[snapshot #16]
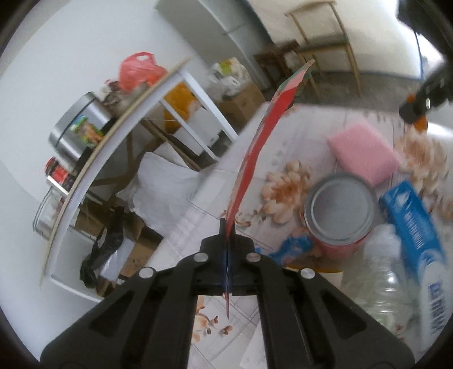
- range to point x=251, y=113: 53.6 inches
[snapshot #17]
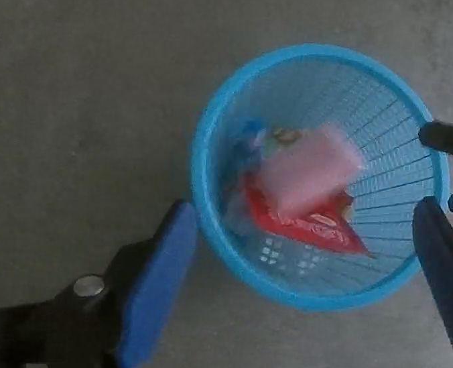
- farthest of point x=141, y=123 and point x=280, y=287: Point x=141, y=123
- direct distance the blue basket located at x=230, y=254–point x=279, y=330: 10.4 inches
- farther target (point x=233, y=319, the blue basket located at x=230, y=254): Point x=233, y=319
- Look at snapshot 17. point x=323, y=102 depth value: 19.2 inches
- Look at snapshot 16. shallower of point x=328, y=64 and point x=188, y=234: Point x=188, y=234
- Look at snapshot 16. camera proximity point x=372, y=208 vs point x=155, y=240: Point x=372, y=208
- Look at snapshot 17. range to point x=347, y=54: 15.2 inches
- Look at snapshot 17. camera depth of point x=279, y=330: 22.2 inches
